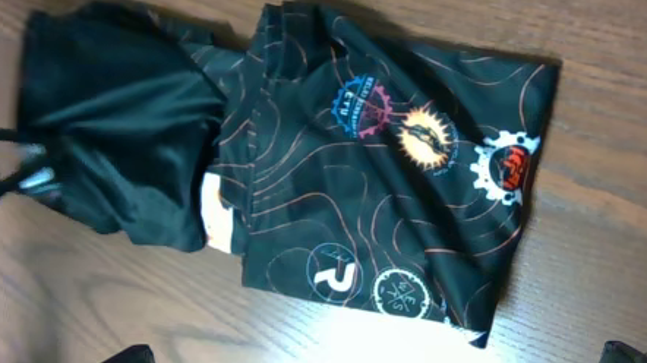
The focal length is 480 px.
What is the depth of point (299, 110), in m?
0.332
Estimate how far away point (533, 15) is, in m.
0.287
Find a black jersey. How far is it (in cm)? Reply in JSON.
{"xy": [369, 152], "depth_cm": 31.3}
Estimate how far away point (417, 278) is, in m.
0.313
